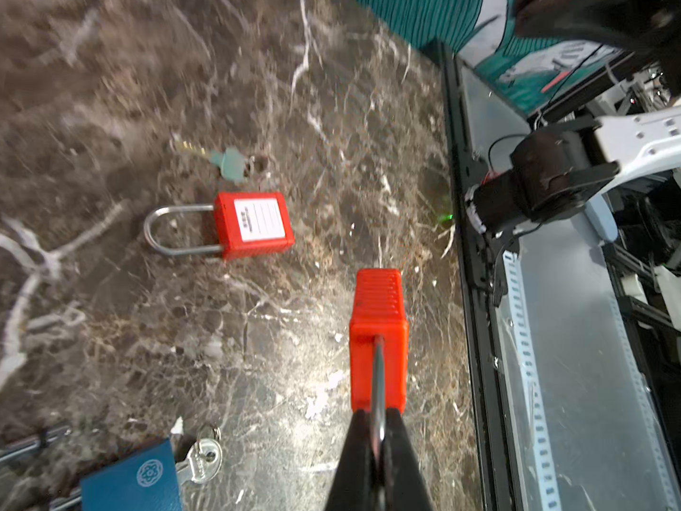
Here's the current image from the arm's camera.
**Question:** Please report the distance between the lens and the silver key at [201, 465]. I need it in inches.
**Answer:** 6.7

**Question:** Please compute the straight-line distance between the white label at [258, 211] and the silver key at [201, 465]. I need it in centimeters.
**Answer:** 14.0

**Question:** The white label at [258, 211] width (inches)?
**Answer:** 1.1

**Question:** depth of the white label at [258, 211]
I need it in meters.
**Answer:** 0.220

